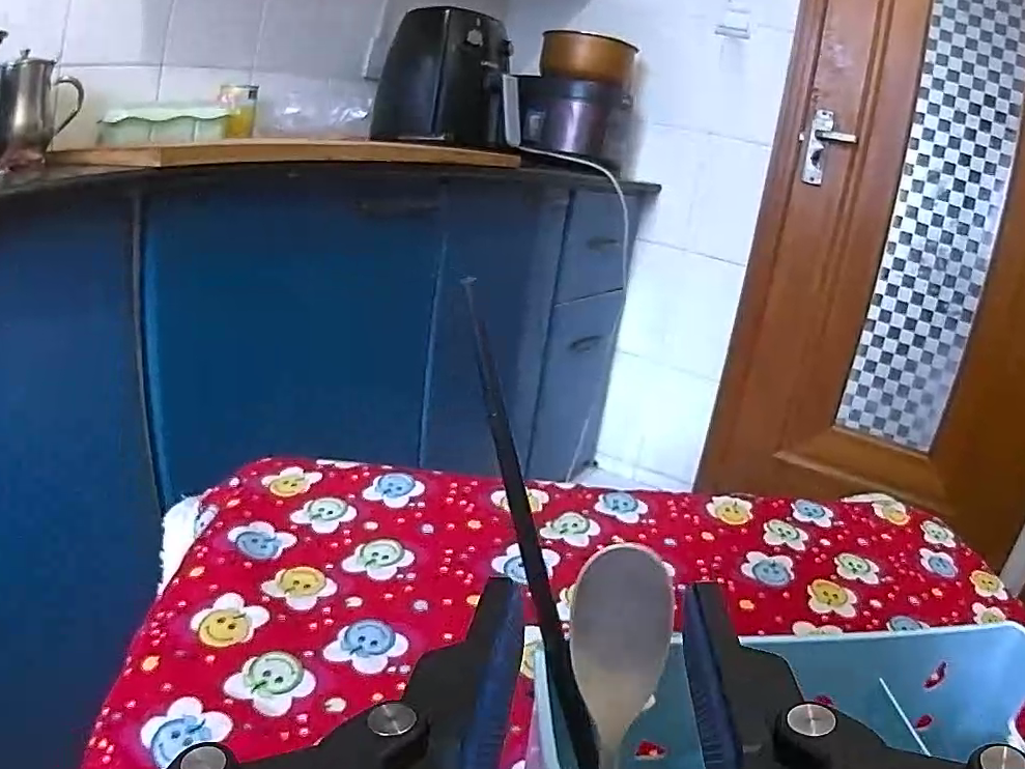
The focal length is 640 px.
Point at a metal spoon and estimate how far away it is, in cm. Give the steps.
Position in the image: (621, 641)
Edges: (573, 670), (664, 666)
Span in the image = √((664 - 573)² + (670 - 666)²) = 91 px
Physical span ≈ 2.6 cm
Distance = focal length · physical span / span in the image = 640 · 2.6 / 91 = 18.3 cm
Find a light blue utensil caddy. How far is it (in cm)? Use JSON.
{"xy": [956, 692], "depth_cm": 22.4}
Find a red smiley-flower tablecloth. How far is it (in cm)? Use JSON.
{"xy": [292, 615], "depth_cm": 29.2}
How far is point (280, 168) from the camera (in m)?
0.563
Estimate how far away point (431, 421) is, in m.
1.012
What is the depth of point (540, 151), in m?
1.252
